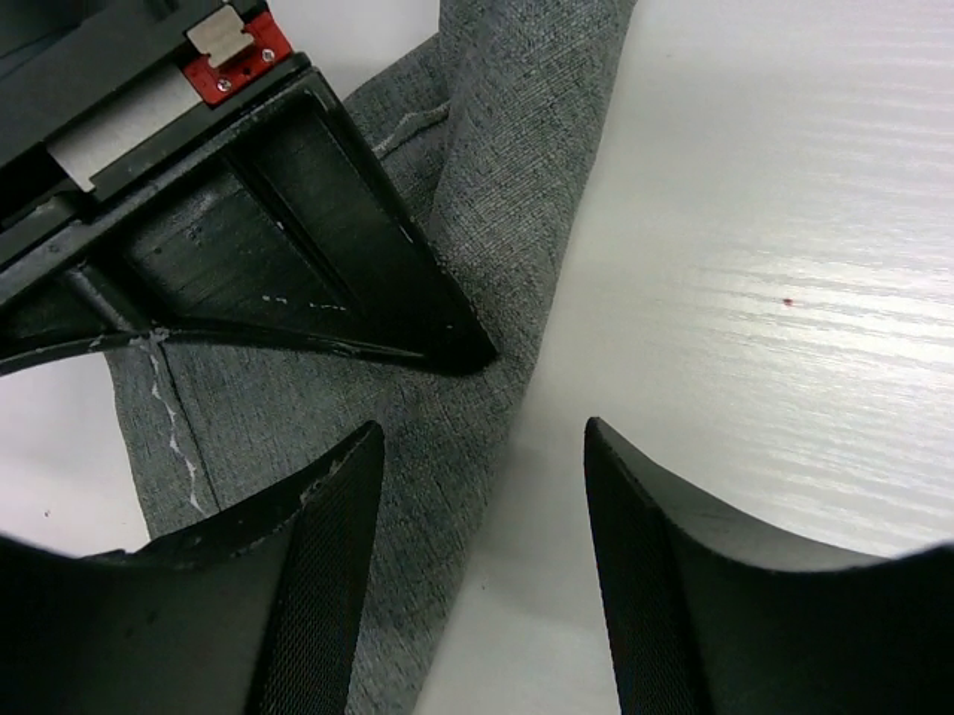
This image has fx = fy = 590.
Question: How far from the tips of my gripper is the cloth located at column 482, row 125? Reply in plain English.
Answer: Estimated at 90 mm.

